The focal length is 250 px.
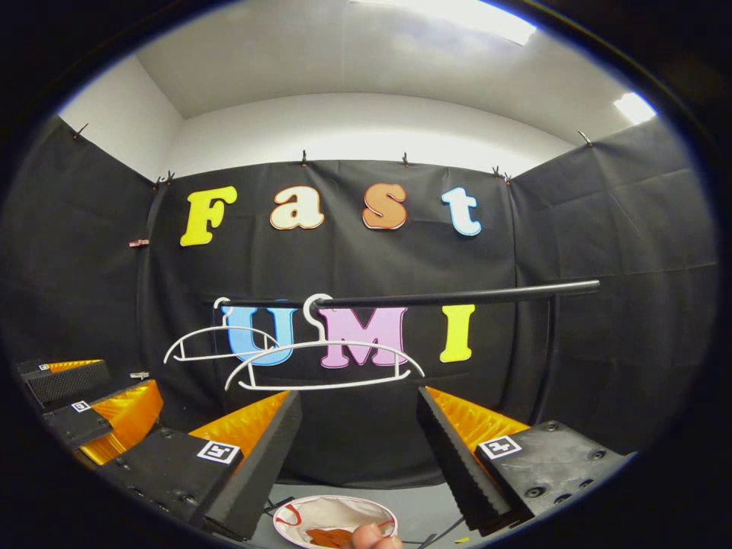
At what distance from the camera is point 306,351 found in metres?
0.869

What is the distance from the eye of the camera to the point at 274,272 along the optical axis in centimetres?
90.9

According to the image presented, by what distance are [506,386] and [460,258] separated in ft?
2.572

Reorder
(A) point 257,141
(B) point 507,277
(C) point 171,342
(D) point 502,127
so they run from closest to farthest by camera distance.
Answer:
1. (C) point 171,342
2. (B) point 507,277
3. (A) point 257,141
4. (D) point 502,127

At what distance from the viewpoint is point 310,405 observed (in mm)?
830

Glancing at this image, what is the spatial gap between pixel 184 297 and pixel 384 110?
1.950m

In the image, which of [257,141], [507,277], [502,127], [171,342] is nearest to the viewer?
[171,342]

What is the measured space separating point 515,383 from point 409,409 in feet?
1.829

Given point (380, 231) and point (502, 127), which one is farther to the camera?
point (502, 127)

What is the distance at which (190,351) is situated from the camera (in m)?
0.796

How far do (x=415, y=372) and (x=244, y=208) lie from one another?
1075mm

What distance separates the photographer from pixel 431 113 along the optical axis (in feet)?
5.061

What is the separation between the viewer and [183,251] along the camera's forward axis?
848 mm

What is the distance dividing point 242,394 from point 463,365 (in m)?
0.987

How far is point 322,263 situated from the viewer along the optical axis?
37.17 inches

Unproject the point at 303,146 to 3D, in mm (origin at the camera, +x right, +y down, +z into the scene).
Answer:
(-395, -961, 1362)

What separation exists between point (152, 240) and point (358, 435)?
54.69 inches

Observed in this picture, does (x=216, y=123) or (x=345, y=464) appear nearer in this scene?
(x=345, y=464)

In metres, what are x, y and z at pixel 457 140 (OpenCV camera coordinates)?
(0.694, -1.138, 1.484)

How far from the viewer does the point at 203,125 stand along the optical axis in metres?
1.210

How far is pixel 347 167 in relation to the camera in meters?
1.049

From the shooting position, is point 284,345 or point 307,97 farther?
point 307,97

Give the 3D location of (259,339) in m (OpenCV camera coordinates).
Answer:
(-0.410, 0.285, 0.850)
